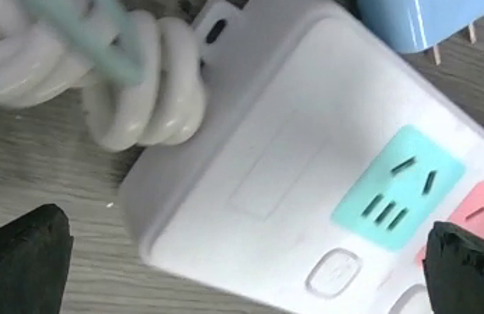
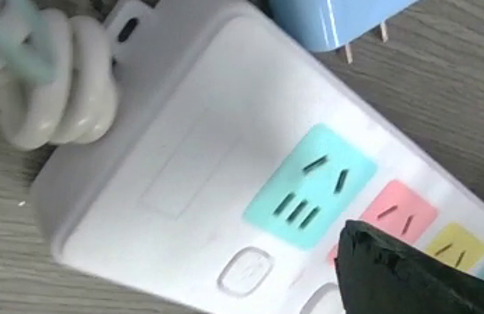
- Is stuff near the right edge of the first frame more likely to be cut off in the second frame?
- No
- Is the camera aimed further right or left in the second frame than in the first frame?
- Right
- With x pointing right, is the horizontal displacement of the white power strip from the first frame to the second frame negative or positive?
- Negative
